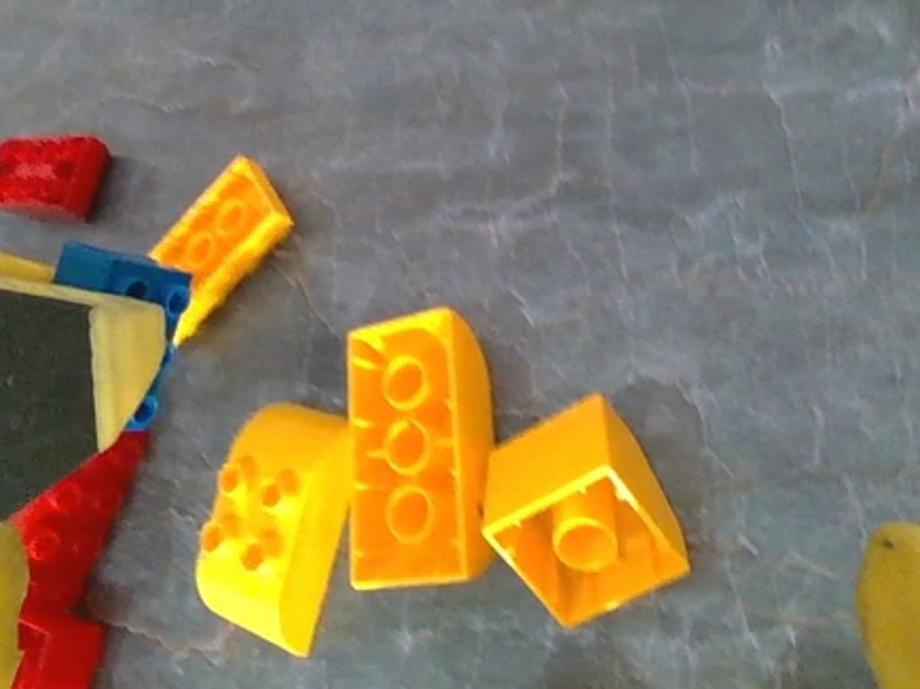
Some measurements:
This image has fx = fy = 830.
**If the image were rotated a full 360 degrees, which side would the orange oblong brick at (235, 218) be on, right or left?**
Left

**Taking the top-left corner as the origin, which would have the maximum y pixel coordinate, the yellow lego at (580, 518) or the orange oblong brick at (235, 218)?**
The yellow lego

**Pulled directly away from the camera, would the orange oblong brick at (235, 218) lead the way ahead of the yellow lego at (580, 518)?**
Yes

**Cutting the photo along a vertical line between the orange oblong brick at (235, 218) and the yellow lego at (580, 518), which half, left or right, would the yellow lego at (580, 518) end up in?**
Right

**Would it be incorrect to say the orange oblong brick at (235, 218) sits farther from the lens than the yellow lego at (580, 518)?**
No

